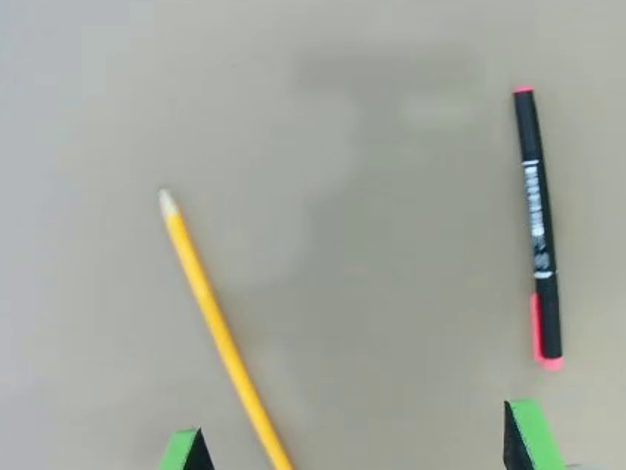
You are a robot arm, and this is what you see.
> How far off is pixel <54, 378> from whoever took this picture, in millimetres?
294 millimetres.
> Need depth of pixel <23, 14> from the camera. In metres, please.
0.265 metres.
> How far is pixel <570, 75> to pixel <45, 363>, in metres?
0.328 metres.
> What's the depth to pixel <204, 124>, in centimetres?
25.8 centimetres.
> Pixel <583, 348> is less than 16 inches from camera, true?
Yes.
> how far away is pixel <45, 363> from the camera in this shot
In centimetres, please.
29.4 centimetres.
